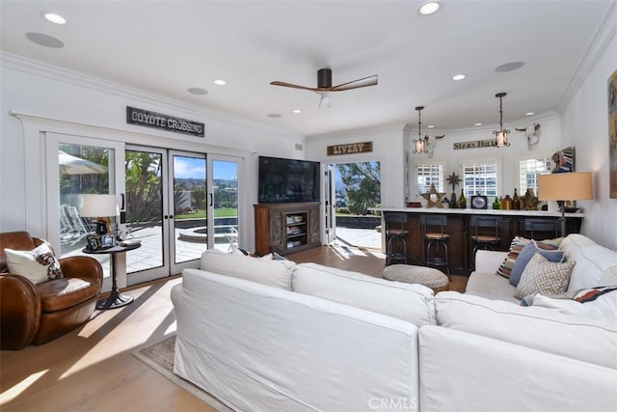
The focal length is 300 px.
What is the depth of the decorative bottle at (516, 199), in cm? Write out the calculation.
Endpoints: (516, 188), (515, 210)
Physical span ≈ 36.6 cm
Span in pixels = √((516 − 515)² + (210 − 188)²) = 22 px
Depth = focal length × physical span ÷ span in pixels = 300 × 36.6 ÷ 22 = 499.1 cm
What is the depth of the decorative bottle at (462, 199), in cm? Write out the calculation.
Endpoints: (461, 188), (462, 208)
Physical span ≈ 39.1 cm
Span in pixels = √((462 − 461)² + (208 − 188)²) = 20 px
Depth = focal length × physical span ÷ span in pixels = 300 × 39.1 ÷ 20 = 586.5 cm
